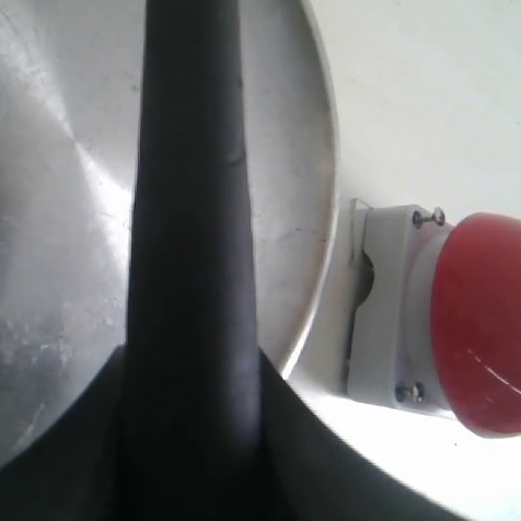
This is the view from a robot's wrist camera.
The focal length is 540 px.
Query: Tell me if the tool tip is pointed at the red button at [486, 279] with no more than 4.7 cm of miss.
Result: nope
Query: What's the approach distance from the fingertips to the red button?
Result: 8.0 cm
